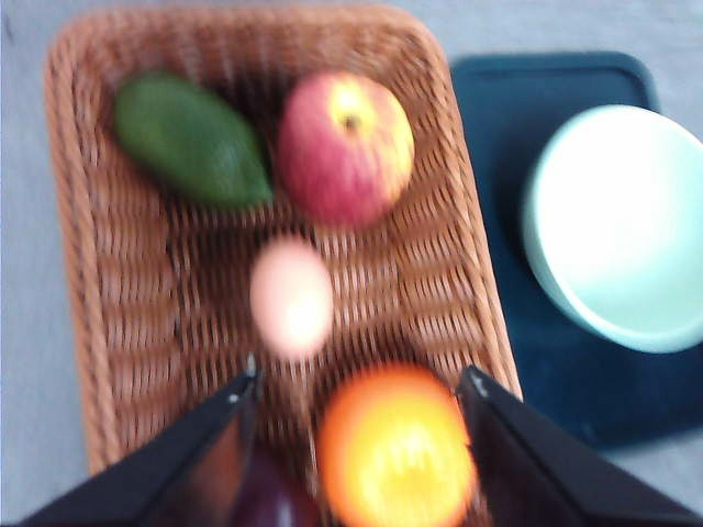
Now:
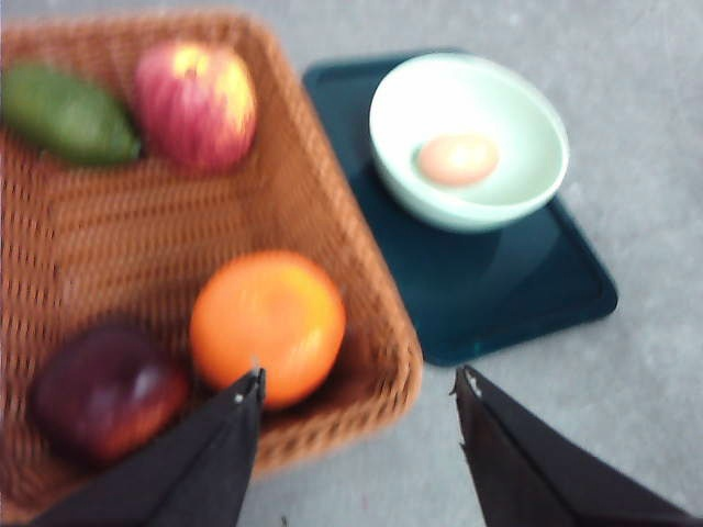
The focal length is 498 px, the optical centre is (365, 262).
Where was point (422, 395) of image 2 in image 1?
hidden
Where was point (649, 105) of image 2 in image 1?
out of view
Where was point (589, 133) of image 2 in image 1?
out of view
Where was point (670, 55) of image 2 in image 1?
out of view
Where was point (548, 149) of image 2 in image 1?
out of view
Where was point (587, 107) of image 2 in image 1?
out of view
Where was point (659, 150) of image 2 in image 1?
out of view
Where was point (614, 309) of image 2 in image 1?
out of view
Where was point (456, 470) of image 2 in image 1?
out of view
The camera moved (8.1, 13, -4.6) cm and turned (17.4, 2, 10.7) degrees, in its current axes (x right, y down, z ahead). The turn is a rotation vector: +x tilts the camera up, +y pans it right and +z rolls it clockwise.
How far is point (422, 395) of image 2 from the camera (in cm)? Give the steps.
Same point in image 1: hidden, so can't triangulate
Estimated depth ≈ 30.4 cm
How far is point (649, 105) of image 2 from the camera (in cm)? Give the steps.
Same point in image 1: out of view, so can't triangulate
Estimated depth ≈ 48.7 cm
